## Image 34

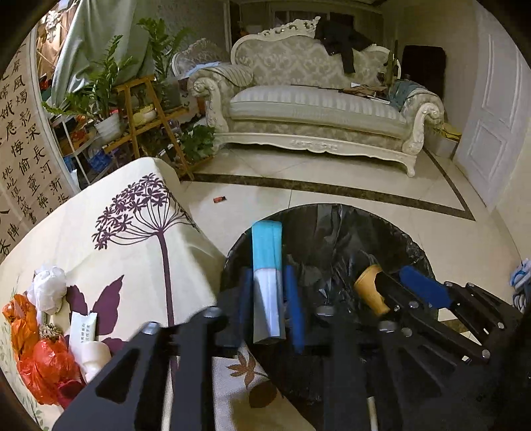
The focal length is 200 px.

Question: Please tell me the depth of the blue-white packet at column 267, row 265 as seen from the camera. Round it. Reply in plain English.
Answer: Seen from the camera, the blue-white packet at column 267, row 265 lies at a depth of 12 cm.

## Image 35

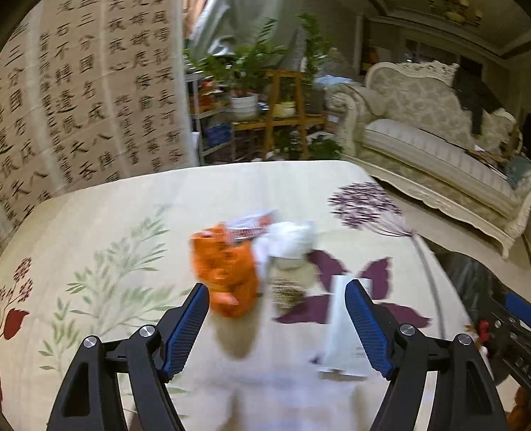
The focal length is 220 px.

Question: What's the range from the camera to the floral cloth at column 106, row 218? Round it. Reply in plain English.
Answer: In this image, the depth of the floral cloth at column 106, row 218 is roughly 27 cm.

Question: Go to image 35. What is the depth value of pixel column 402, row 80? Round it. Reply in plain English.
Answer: Seen from the camera, pixel column 402, row 80 lies at a depth of 144 cm.

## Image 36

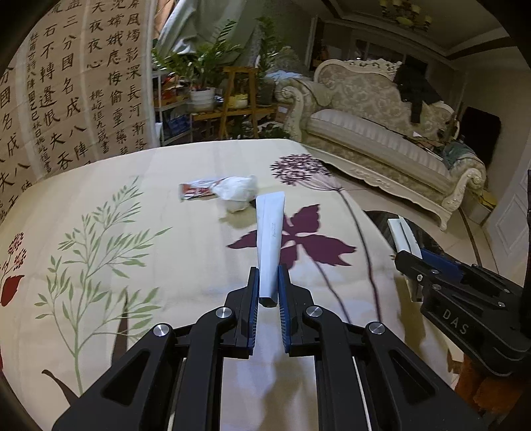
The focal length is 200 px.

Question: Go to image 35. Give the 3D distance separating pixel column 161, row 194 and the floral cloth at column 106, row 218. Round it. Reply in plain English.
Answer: Between pixel column 161, row 194 and the floral cloth at column 106, row 218, the distance is 10 cm.

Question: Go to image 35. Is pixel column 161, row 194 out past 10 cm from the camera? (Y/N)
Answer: Y

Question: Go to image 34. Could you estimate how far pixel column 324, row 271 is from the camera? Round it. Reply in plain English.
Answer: In camera coordinates, pixel column 324, row 271 has a depth of 30 cm.

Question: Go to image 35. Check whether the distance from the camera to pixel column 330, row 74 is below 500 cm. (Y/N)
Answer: Y

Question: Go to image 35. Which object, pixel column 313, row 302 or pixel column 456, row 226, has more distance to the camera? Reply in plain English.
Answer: Of pixel column 313, row 302 and pixel column 456, row 226, the more remote from the camera is pixel column 456, row 226.

